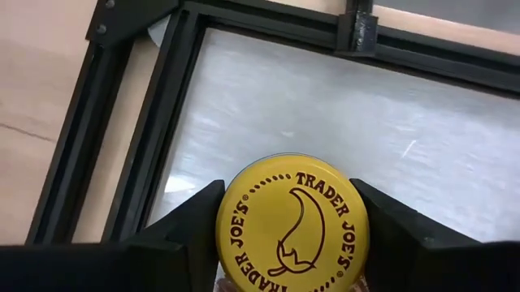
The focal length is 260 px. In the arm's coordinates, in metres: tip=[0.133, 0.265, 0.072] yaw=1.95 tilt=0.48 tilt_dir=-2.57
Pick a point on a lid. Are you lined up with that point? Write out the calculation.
Lid: at (293, 219)
Where the gripper would land: (286, 194)
Error right in the image ~ 0.003 m
Error up in the image ~ -0.006 m
Image right, in the arm's axes = (cos(yaw), sin(yaw)) = (cos(1.95), sin(1.95)) = (-0.370, 0.929)
Image up, in the arm's axes = (-sin(yaw), cos(yaw)) = (-0.929, -0.370)
Move = error right * image right + error up * image up = 0.003 * (-0.370, 0.929) + (-0.006) * (-0.929, -0.370) = (0.004, 0.005) m
Target = tip + move = (0.133, 0.265) + (0.004, 0.005) = (0.137, 0.270) m
Length of the move = sqrt(0.004**2 + 0.005**2) = 0.006 m
Lined up (within 0.02 m)? 0.006 < 0.02, so yes
